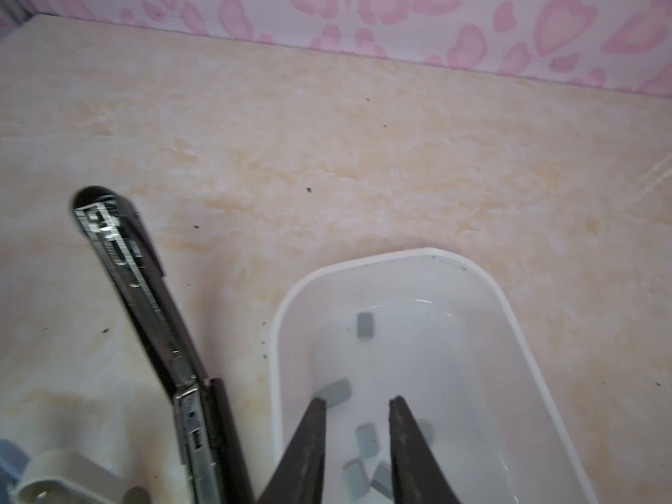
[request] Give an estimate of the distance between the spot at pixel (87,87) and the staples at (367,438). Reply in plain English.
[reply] 55.1 cm
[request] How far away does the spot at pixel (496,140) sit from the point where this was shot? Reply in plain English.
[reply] It's about 35.0 cm away.
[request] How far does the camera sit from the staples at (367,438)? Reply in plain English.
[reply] Roughly 20.8 cm from the viewpoint.
